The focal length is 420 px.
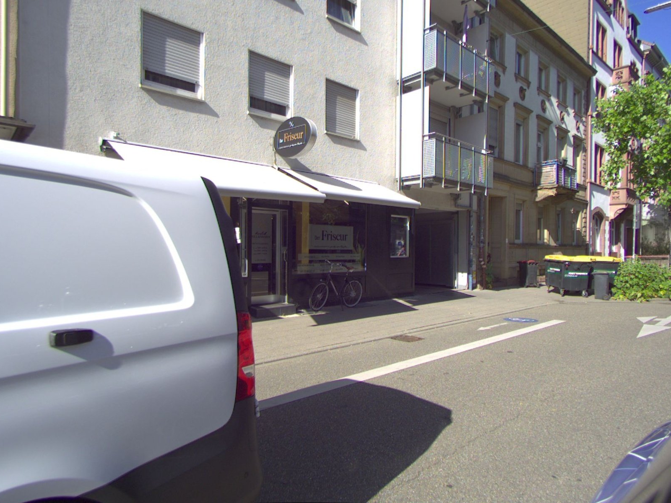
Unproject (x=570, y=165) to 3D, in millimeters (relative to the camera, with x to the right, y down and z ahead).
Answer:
(10379, -3659, 19075)

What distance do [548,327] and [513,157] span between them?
416 inches

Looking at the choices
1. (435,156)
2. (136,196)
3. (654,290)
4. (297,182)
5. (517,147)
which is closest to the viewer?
(136,196)

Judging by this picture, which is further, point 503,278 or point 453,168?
point 503,278

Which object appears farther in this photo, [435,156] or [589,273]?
[589,273]

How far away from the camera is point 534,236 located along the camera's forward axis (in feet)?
61.9

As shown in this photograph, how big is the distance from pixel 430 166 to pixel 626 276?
8281 mm

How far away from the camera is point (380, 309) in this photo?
33.6ft

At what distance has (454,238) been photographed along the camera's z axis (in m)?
15.4

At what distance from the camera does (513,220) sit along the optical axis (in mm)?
17539

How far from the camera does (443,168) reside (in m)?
11.4

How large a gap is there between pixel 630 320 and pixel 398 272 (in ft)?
17.7

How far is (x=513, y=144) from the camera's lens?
17.4m

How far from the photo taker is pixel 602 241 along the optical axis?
26420 mm

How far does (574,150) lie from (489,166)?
473 inches

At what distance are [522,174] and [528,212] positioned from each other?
1680 mm

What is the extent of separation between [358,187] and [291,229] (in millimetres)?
1811

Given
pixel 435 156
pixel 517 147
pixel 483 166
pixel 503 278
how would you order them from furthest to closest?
pixel 517 147 > pixel 503 278 > pixel 483 166 > pixel 435 156

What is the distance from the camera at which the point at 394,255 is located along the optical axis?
12.2 m

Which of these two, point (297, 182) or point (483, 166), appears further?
point (483, 166)

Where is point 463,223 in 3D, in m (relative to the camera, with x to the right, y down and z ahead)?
(4.60, -0.98, 15.32)

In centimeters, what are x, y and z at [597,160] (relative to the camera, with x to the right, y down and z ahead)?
(1479, -495, 2454)

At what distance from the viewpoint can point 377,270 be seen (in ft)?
38.0
